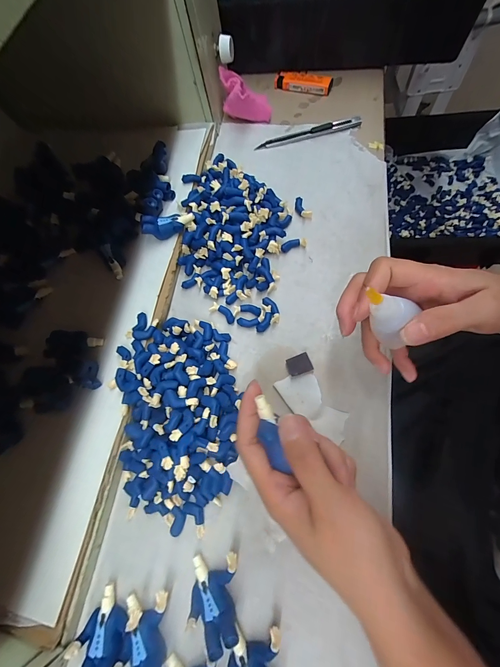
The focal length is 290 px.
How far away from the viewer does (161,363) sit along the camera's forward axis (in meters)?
0.263

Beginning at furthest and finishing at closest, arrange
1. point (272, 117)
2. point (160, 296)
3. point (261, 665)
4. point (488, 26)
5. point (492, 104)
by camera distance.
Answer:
point (492, 104), point (488, 26), point (272, 117), point (160, 296), point (261, 665)

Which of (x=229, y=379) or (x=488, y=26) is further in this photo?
(x=488, y=26)

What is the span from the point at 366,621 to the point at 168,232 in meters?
0.344

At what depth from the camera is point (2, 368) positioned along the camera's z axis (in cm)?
29.0

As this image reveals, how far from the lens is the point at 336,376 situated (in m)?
0.270

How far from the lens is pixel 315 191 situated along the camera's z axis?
1.150ft

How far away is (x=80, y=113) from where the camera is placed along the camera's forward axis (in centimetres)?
36.7

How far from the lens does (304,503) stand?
15.9 cm

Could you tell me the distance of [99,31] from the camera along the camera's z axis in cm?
30.5

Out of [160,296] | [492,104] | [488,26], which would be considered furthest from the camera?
[492,104]

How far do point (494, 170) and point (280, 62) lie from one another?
499 mm

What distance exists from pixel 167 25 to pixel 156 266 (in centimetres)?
24.1

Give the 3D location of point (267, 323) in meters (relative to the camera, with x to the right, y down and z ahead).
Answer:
(0.017, -0.010, 0.291)

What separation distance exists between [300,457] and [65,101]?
479 mm

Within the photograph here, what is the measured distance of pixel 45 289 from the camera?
31.7 centimetres

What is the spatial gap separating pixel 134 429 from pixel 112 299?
0.463 ft

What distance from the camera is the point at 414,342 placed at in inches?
7.38

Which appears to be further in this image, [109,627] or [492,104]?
[492,104]

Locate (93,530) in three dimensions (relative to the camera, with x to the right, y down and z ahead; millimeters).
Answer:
(-128, 161, 236)

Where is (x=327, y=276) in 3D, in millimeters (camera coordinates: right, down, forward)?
(82, -61, 308)

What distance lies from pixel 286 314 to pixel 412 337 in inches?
5.21
